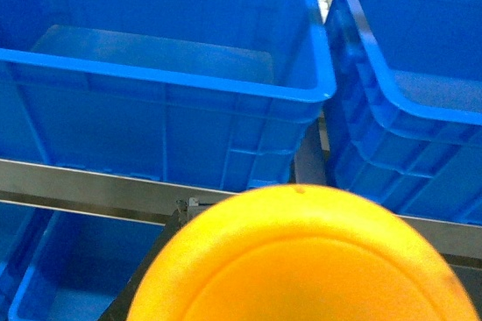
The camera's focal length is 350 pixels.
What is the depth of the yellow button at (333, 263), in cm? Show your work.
True size ≈ 6.1 cm
Endpoints: (152, 263), (447, 263)
Size in pixels = 447 − 152 = 295 px
Distance = focal length × true size ÷ size in pixels = 350 × 6.1 ÷ 295 = 7.2 cm
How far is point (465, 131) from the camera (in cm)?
29.2
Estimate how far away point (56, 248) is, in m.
0.77
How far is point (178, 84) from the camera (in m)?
0.28
